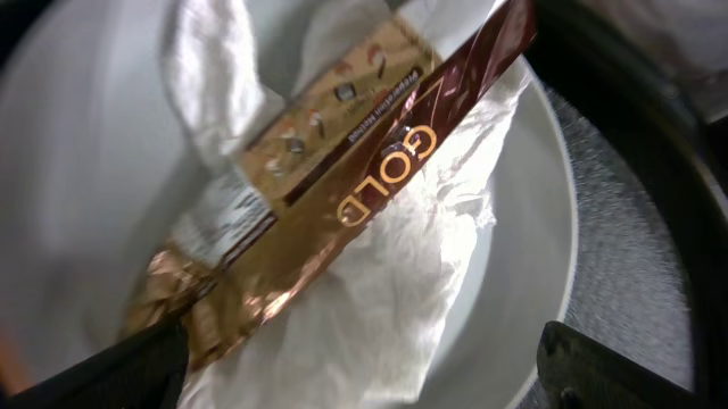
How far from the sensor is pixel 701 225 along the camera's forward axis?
0.12 metres

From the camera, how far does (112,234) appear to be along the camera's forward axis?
0.428 ft

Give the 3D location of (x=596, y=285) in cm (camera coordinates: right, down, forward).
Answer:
(8.5, 3.0, 13.3)

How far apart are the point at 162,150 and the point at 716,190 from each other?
0.18 metres

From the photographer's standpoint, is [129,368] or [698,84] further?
[698,84]

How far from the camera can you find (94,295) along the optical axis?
0.14 m

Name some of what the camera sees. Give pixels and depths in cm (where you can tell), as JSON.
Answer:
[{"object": "plate", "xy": [546, 284], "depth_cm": 12.7}, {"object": "crumpled napkin", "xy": [387, 295]}]

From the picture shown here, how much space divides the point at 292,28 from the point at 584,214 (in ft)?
0.39

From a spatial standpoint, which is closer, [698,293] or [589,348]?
[589,348]

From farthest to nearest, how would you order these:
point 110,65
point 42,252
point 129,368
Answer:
point 42,252 > point 110,65 > point 129,368

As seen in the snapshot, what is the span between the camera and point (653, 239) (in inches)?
5.12

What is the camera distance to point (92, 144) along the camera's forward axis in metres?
0.12

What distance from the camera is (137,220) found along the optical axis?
0.13 meters

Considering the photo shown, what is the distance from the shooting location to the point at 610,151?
125mm

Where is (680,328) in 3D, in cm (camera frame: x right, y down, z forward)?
(11.8, 4.6, 13.4)

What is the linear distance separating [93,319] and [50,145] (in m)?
0.07

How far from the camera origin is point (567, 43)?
0.363 ft

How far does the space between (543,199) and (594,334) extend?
0.06 meters
